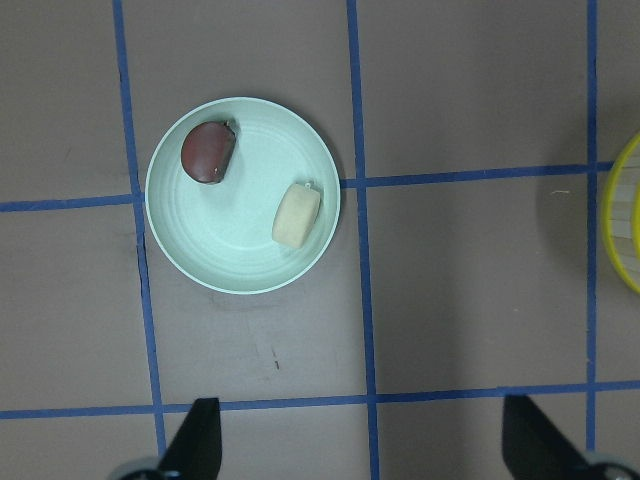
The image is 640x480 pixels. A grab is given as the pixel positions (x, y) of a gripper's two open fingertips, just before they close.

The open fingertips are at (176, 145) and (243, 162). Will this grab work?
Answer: Yes

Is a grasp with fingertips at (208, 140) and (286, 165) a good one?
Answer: No

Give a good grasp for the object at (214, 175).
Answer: [[181, 140], [239, 161]]

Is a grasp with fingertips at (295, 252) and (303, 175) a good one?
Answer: Yes

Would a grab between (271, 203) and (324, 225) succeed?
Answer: Yes

